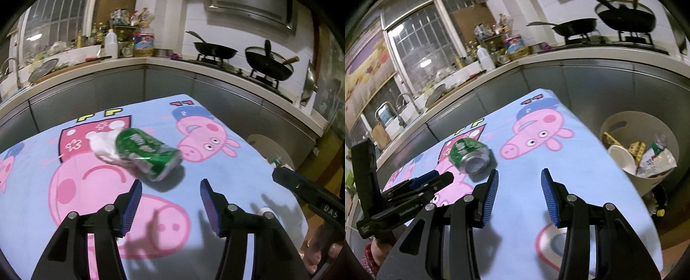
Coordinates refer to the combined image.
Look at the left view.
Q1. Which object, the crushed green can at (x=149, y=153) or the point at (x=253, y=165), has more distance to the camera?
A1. the point at (x=253, y=165)

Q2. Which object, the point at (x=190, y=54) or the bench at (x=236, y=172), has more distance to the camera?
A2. the point at (x=190, y=54)

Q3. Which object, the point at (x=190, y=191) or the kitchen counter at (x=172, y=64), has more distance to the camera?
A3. the kitchen counter at (x=172, y=64)

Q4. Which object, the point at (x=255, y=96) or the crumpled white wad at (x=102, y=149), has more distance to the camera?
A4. the point at (x=255, y=96)

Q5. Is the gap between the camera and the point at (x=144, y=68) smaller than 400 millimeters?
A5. no

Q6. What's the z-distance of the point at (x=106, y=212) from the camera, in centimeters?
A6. 7.0 centimeters

